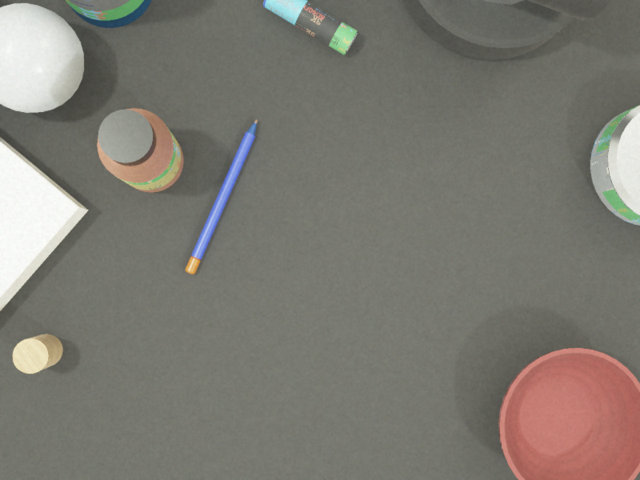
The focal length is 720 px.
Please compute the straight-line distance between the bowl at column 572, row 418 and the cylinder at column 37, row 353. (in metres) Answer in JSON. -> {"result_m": 0.359}
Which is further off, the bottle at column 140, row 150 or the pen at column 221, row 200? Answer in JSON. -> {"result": "pen"}
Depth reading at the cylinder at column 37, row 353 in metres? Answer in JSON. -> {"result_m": 0.446}
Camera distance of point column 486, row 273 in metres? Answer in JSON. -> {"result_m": 0.502}
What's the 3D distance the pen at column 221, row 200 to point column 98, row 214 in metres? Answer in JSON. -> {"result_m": 0.084}
